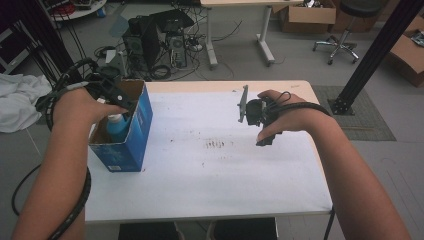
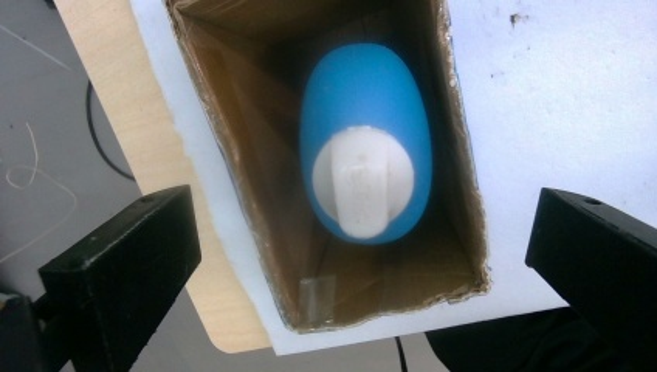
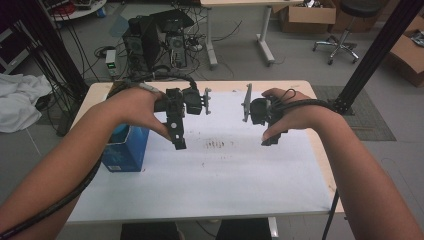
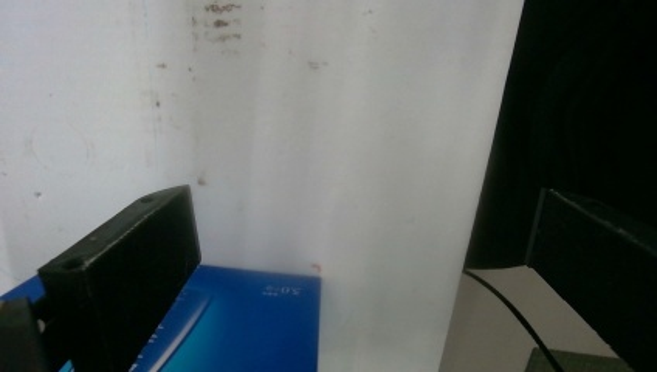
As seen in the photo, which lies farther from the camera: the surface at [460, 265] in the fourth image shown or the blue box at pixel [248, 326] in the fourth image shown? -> The surface at [460, 265] in the fourth image shown
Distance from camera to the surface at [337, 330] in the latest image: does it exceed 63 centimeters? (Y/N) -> N
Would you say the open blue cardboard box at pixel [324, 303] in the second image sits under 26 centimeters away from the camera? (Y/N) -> Y
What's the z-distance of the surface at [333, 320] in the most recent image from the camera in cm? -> 34.9 centimeters
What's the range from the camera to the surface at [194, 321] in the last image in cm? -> 25.3 centimeters
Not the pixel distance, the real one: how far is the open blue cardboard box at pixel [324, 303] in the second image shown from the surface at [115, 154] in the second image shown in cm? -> 119.3 centimeters
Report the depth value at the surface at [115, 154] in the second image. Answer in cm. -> 111.5 centimeters
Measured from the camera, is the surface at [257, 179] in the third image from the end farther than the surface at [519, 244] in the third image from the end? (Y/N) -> N
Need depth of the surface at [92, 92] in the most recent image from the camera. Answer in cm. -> 28.5 centimeters
